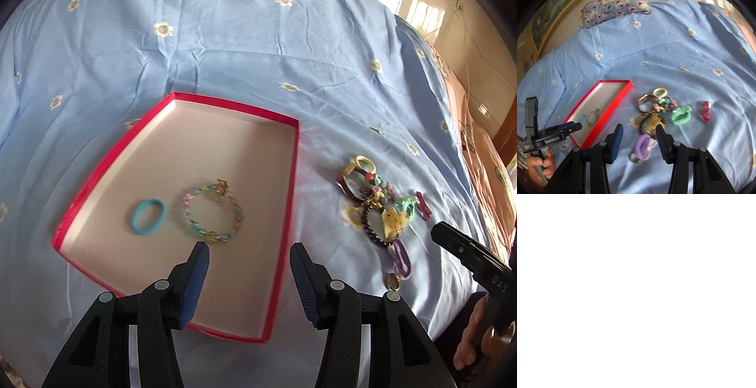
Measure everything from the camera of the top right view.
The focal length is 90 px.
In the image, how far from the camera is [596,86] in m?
0.42

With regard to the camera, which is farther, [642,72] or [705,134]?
[642,72]

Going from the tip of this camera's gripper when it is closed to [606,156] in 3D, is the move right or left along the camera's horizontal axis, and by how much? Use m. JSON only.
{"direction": "left", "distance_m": 0.027}

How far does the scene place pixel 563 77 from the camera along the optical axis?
0.67 meters

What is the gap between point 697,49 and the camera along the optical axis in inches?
13.01

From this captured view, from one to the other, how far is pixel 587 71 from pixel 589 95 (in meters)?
0.30

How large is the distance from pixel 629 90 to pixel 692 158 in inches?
11.60

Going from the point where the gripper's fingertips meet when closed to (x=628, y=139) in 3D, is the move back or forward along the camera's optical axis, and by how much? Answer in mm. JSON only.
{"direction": "forward", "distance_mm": 63}

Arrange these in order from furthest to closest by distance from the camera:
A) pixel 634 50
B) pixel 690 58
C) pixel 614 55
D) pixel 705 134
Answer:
pixel 614 55, pixel 634 50, pixel 690 58, pixel 705 134

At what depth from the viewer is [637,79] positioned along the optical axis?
1.109ft

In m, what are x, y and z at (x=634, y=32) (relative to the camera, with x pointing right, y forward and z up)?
(-0.029, 0.440, 0.421)

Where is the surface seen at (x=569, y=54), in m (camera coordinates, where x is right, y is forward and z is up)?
(-0.595, 0.541, 0.411)

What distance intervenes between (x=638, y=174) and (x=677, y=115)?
0.471 ft

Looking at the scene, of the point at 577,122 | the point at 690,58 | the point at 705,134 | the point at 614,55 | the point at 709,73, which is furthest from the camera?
the point at 614,55

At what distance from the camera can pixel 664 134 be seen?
9.7cm

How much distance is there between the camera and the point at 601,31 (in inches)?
17.87

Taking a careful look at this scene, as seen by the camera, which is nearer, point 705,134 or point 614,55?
point 705,134

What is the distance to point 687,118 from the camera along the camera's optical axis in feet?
0.56

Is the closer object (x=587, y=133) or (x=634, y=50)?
(x=587, y=133)

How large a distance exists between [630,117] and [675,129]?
4.70 inches

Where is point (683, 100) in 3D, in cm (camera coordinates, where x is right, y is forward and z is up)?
(11.2, 21.3, 0.4)

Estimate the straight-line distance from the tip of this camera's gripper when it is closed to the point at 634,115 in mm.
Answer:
115

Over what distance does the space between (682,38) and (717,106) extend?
0.40 metres

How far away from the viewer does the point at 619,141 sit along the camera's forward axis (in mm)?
88

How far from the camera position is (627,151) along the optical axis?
16.9cm

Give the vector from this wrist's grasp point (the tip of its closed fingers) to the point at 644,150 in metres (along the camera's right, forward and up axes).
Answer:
(0.010, 0.020, -0.050)

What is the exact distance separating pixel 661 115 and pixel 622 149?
0.12 meters
